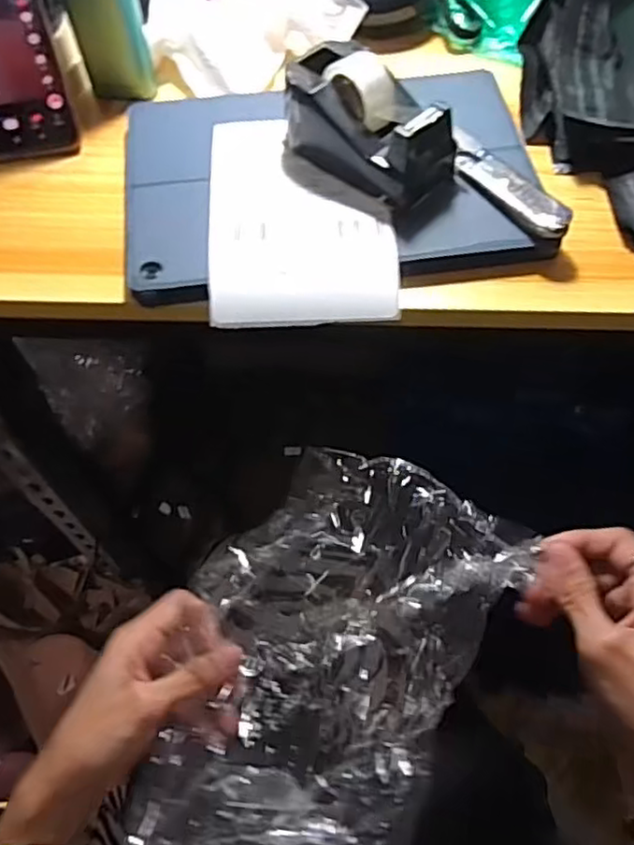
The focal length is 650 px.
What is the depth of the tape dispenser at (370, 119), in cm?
36.9
